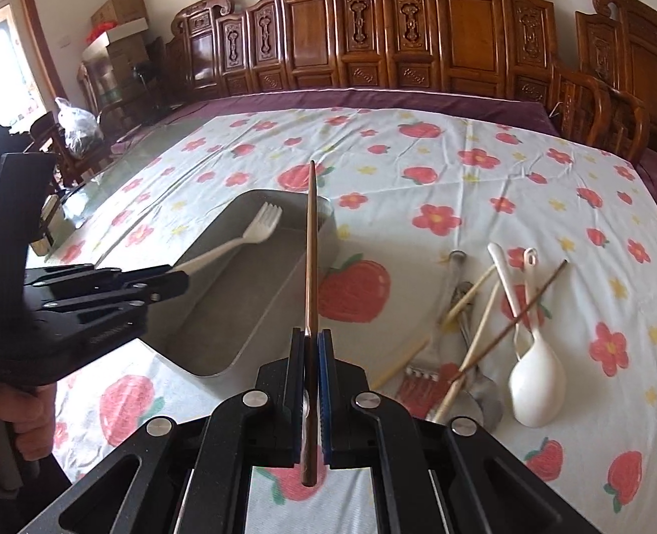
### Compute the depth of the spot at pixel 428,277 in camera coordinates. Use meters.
About 0.287 meters.

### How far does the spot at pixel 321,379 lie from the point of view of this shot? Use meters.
About 0.093 meters.

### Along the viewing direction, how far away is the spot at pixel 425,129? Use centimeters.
About 51.6 centimeters.

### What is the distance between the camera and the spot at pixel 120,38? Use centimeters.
About 116.2 centimeters.

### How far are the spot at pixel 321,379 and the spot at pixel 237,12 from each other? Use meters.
About 1.778 meters.

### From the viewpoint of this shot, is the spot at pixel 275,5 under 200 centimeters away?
Yes.

